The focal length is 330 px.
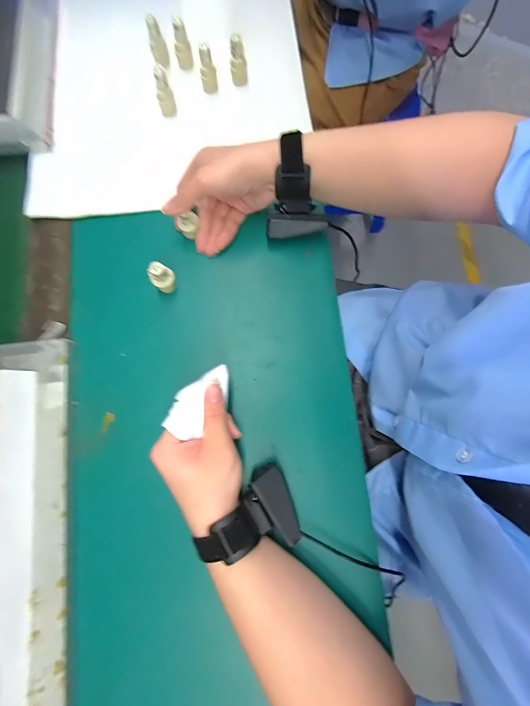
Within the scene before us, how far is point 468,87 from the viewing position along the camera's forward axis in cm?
116.4

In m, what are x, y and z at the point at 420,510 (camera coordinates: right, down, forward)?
(0.136, 0.137, 0.289)

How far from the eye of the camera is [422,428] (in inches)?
11.34

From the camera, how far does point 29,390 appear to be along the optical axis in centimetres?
33.5

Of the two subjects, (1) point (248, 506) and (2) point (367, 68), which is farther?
(2) point (367, 68)

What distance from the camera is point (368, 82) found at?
0.64 metres

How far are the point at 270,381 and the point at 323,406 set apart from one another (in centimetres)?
6.3

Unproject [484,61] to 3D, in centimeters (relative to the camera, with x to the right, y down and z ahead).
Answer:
(72.3, -96.1, 109.1)

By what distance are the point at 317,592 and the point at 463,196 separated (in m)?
0.37

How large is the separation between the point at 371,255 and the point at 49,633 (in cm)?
86.7

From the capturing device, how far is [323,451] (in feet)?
1.15

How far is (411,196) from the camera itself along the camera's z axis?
312 mm

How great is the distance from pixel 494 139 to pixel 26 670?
592mm

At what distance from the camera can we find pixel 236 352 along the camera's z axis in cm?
36.7

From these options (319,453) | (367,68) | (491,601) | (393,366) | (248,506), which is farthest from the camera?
(367,68)

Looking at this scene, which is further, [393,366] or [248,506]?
[393,366]

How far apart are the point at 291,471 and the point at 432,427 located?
0.471 ft

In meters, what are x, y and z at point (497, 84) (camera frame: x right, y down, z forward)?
(0.787, -0.913, 1.126)

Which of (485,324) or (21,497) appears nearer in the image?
(485,324)

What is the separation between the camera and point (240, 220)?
38.6 cm

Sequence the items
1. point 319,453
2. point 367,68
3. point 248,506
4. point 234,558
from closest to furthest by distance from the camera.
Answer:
1. point 234,558
2. point 248,506
3. point 319,453
4. point 367,68

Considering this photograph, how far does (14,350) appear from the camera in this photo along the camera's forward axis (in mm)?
345

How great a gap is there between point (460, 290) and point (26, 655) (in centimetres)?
60.3
